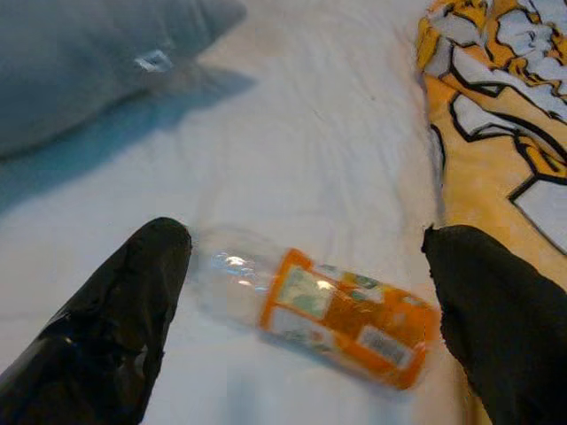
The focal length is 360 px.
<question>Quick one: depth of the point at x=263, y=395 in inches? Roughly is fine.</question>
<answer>It's about 8 in away.</answer>
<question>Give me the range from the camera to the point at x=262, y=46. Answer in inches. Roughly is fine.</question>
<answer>16 in or so.</answer>
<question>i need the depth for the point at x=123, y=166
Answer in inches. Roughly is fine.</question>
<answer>11 in or so.</answer>
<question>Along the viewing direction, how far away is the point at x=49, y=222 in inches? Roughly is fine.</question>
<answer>Close to 10 in.</answer>
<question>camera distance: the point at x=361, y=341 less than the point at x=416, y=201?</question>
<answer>yes</answer>
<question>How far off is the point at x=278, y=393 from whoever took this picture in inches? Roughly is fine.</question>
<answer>Approximately 8 in.</answer>
